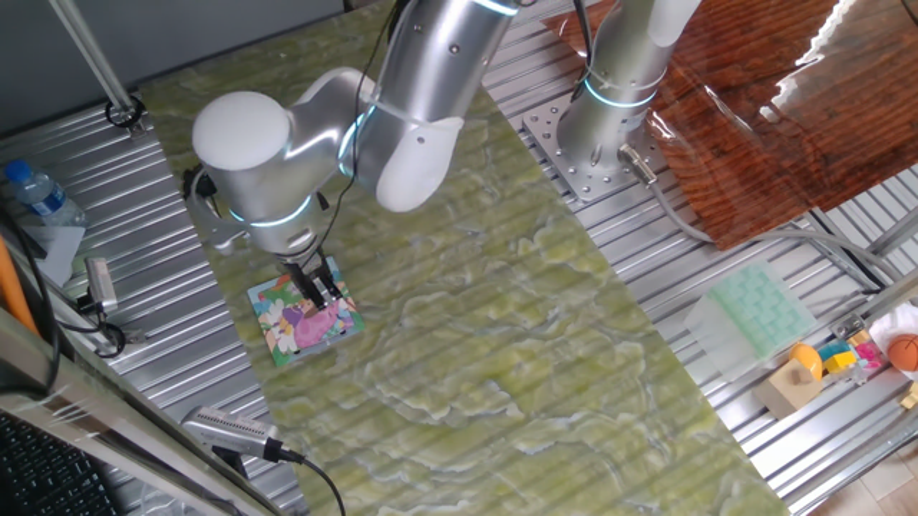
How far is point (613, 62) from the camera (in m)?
1.019
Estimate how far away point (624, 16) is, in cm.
95.4
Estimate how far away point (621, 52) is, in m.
0.996
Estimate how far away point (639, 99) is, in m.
1.076
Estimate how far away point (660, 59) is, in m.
1.004
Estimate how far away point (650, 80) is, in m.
1.042
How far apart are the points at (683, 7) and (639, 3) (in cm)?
6.0
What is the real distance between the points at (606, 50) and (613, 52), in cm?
1.5
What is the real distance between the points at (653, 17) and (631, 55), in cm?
8.4
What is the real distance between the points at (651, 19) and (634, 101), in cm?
17.7
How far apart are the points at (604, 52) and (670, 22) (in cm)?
12.5
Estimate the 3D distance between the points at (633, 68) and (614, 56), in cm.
3.3
